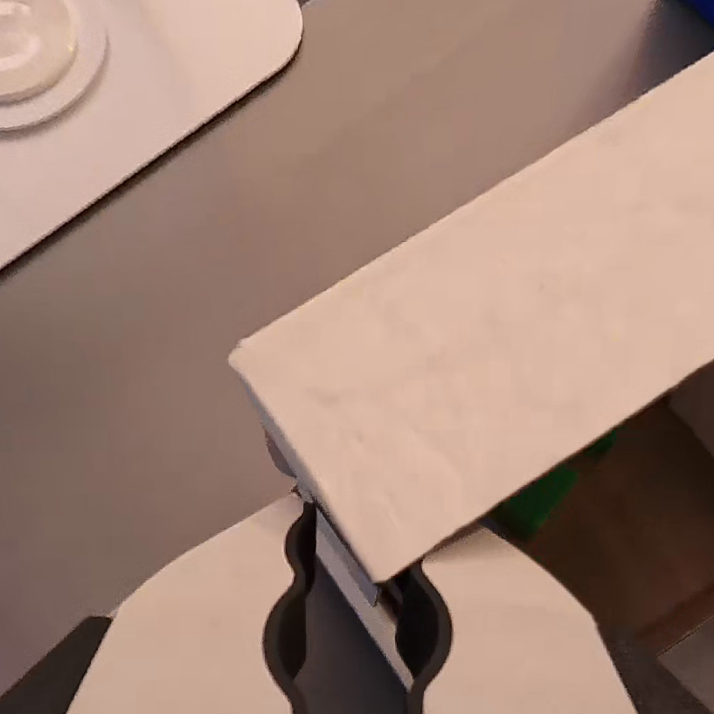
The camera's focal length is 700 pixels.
Prompt: What's the straight distance from the surface at <634, 478> over to the surface at <311, 573>? Measure in cm.
Response: 19.3 cm

Prompt: Measure how far the surface at <75, 603> and the surface at <144, 150> are from each other. Measure in cm.
Response: 19.6 cm

Prompt: Guess how far the surface at <196, 473> is from the lens. Measure in cm.
Response: 27.8 cm

Prompt: dist the surface at <239, 582> to the surface at <6, 1>? Measure in cm.
Response: 35.2 cm

